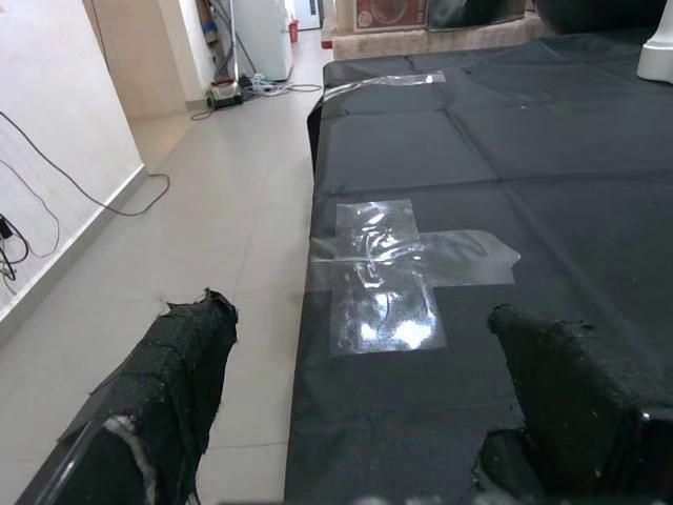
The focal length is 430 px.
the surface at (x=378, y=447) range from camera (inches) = 7.0
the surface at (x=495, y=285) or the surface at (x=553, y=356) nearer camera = surface at (x=553, y=356)
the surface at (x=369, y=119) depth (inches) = 20.1
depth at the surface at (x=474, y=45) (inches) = 44.4
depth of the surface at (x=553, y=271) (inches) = 9.9
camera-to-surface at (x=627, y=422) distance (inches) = 2.4
